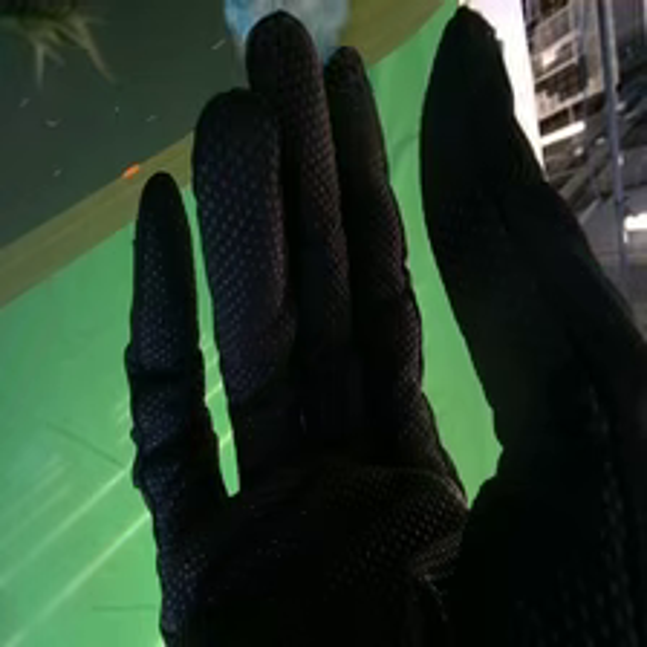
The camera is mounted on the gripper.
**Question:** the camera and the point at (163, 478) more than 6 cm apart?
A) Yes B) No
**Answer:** A

